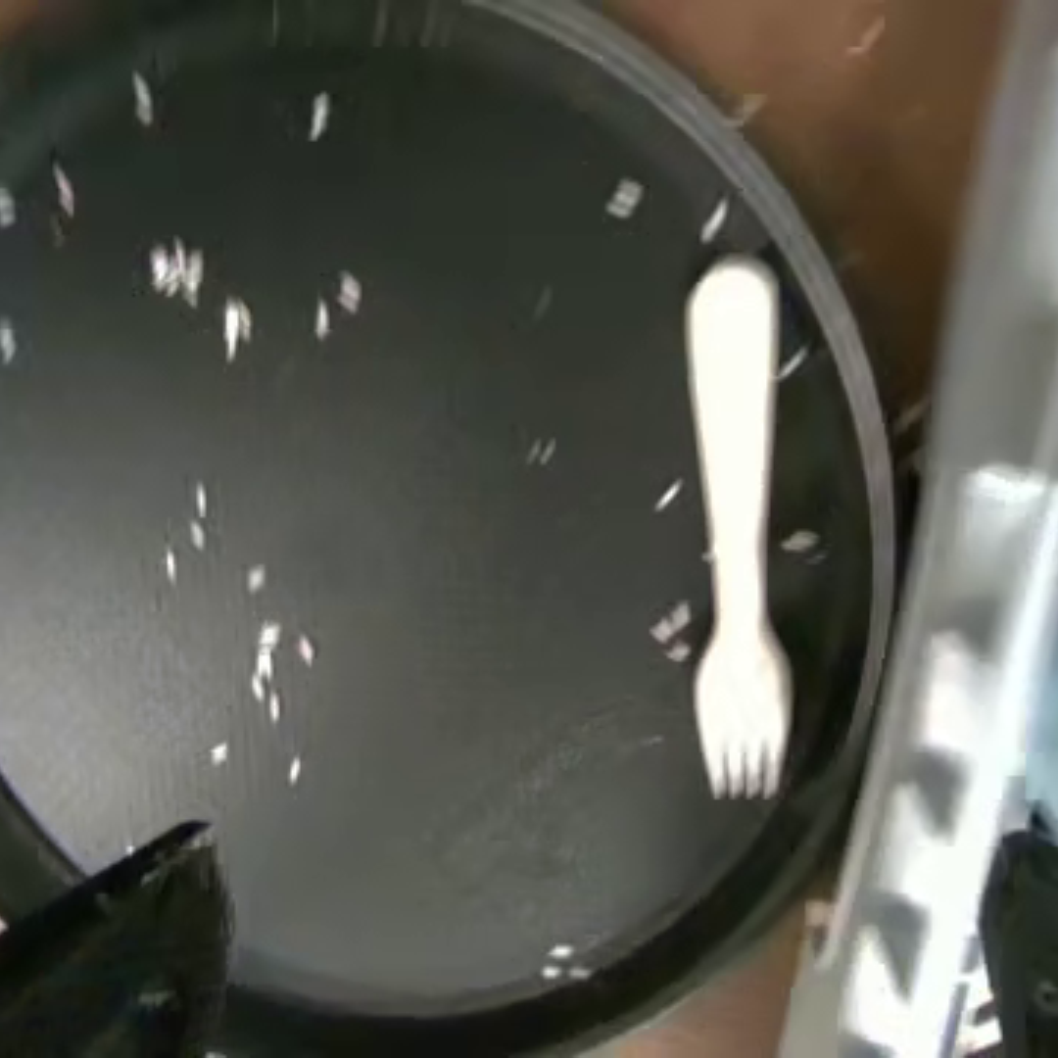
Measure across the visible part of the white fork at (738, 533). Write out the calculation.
True size ≈ 16.3 cm
Opposite edges: (734, 259), (743, 794)
Apparent size = √((743 - 734)² + (794 - 259)²) = 535 px
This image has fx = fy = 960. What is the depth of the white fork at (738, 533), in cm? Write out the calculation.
Distance from the camera = focal length × true size / apparent size = 960 × 16.3 / 535 = 29.2 cm
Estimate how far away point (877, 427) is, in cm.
27.0
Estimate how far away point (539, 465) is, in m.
0.30
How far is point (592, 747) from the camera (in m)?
0.31
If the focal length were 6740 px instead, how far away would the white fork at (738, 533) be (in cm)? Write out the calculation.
Distance from the camera = focal length × true size / apparent size = 6740 × 16.3 / 535 = 205.3 cm
